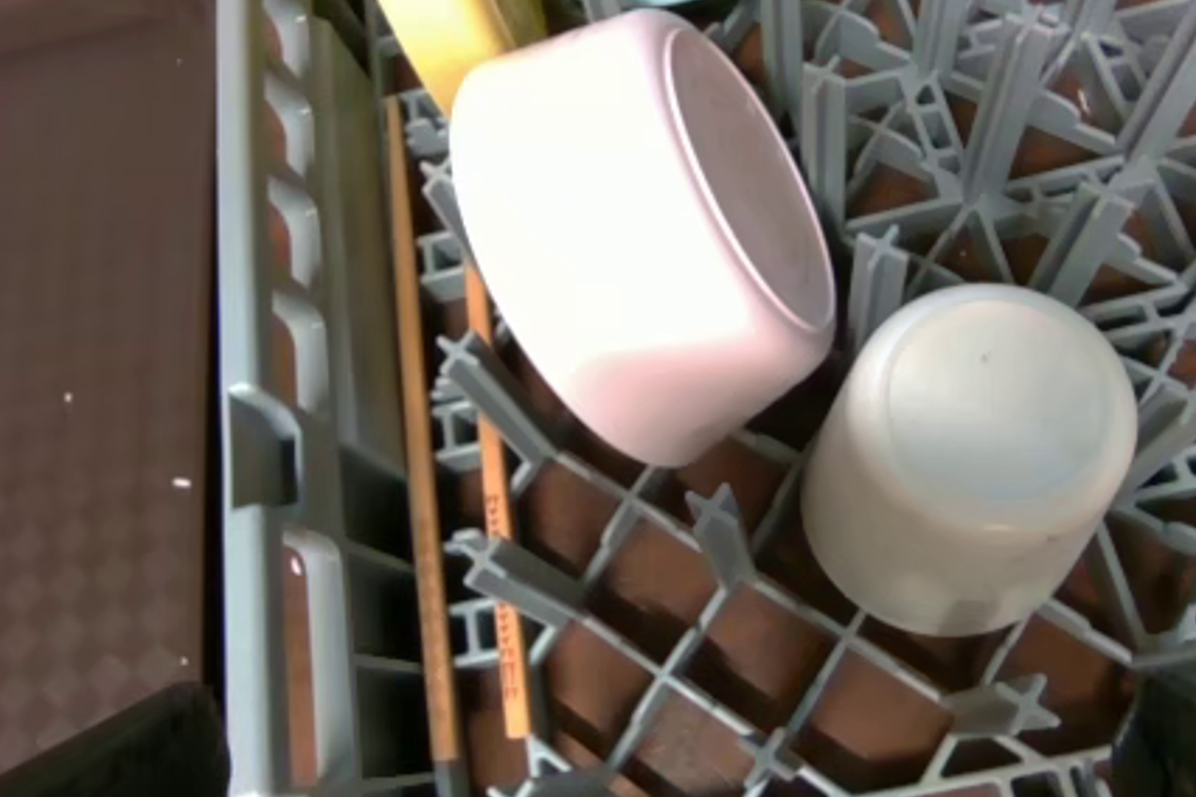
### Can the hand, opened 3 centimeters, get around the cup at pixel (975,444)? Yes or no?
no

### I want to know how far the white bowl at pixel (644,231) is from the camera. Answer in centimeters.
I'd say 19.0 centimeters.

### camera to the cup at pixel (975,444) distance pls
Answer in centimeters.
That's 18.1 centimeters.

